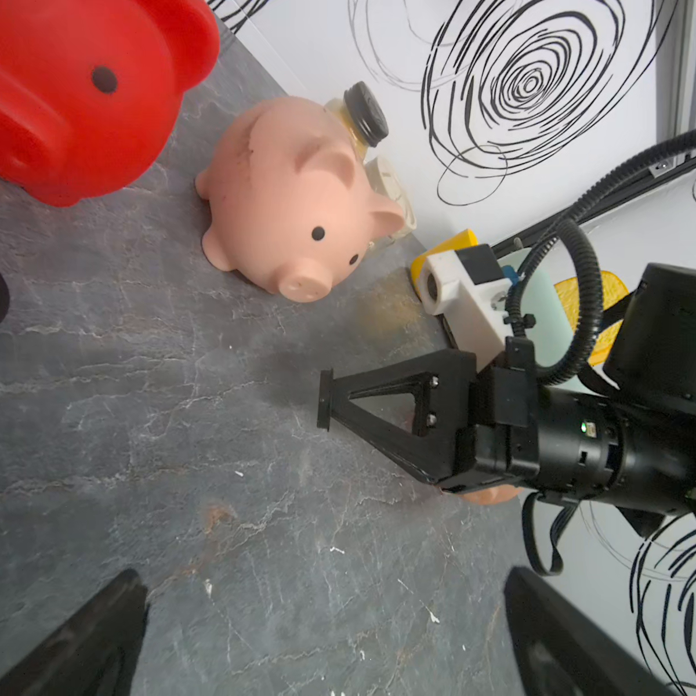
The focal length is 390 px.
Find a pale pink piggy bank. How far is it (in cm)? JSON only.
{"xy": [298, 211], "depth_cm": 21.0}
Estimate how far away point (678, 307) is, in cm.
17.9
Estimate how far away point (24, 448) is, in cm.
14.2
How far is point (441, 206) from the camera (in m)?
0.72
